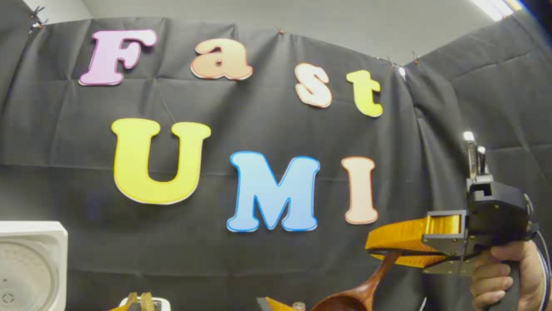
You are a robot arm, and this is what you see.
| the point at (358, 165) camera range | 1.14 m. |
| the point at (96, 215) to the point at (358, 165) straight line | 1.07 m. |
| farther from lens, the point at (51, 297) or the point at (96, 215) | The point at (96, 215). |
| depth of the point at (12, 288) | 0.22 m. |
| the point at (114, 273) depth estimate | 0.68 m. |
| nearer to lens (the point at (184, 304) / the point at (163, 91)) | The point at (184, 304). |
